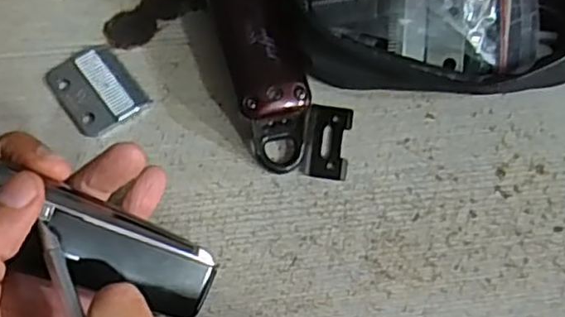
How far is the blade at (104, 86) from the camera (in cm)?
34.2
